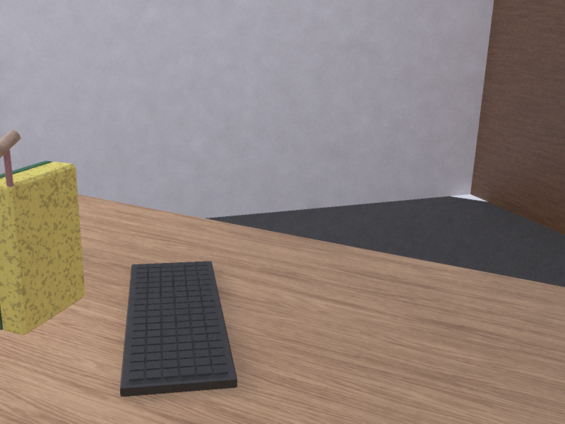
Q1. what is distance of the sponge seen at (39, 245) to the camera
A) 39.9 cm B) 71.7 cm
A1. A

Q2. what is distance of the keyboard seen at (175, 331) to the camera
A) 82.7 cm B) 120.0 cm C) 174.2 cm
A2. A

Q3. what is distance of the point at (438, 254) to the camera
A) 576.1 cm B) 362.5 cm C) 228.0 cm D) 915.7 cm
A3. B

